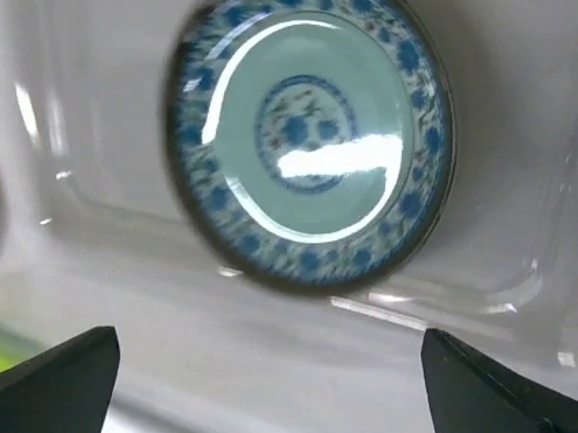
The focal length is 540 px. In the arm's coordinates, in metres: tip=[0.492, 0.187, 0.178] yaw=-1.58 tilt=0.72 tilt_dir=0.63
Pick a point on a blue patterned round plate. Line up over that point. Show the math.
Blue patterned round plate: at (310, 118)
Where the gripper would land: (385, 252)
Gap right in the picture ≈ -0.037 m
Gap up in the picture ≈ 0.057 m
Picture right, in the arm's axes = (cos(yaw), sin(yaw)) = (cos(-1.58), sin(-1.58)) = (-0.009, -1.000)
Picture up, in the arm's axes = (-sin(yaw), cos(yaw)) = (1.000, -0.009)
Move = gap right × picture right + gap up × picture up = -0.037 × (-0.009, -1.000) + 0.057 × (1.000, -0.009) = (0.057, 0.036) m
Target = tip + move = (0.492, 0.187) + (0.057, 0.036) = (0.549, 0.223) m
Length of the move = √(0.057² + 0.036²) = 0.067 m
Lined up to begin with (within 0.02 m)? 0.067 ≥ 0.02, so no
